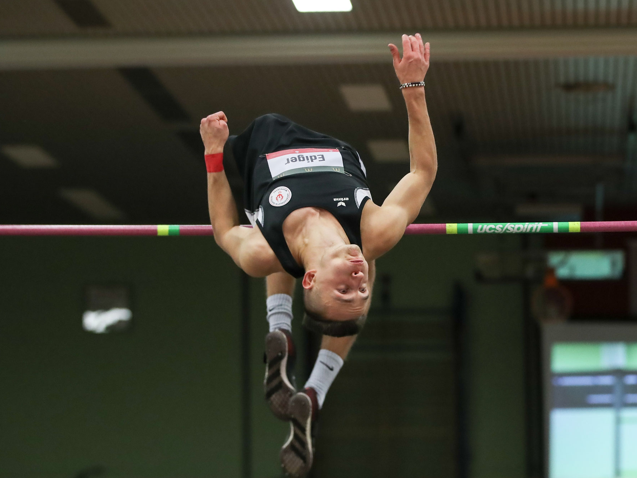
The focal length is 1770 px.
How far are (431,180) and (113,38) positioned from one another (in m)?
4.83

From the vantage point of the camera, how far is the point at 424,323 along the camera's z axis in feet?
61.0

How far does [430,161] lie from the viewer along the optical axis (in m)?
6.11

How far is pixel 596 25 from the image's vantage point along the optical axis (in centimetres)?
997

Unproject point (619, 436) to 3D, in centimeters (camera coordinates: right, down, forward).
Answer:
(290, 190, 1701)

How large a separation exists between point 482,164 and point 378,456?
5.15 metres

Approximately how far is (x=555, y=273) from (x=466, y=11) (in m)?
7.08

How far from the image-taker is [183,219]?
19.3 meters

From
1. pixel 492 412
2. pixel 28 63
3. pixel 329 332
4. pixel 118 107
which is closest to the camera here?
pixel 329 332

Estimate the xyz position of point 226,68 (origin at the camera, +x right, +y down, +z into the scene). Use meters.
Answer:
(-0.59, -1.08, 11.22)

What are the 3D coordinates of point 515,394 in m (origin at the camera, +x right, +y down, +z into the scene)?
(2.06, 1.62, 18.41)

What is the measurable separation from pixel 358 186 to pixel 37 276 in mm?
13838

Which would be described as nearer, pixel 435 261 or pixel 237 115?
pixel 237 115

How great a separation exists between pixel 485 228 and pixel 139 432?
1277 cm

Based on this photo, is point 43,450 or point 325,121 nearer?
point 325,121

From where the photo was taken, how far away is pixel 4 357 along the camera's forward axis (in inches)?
767

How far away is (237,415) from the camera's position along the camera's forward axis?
18980 millimetres

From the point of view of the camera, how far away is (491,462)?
18.4m

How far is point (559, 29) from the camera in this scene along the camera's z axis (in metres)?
10.00

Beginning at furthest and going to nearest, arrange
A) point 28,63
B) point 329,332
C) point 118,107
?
point 118,107 > point 28,63 > point 329,332

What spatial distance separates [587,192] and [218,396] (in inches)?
202

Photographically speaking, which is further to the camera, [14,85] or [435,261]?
[435,261]

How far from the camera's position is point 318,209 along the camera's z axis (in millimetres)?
5988
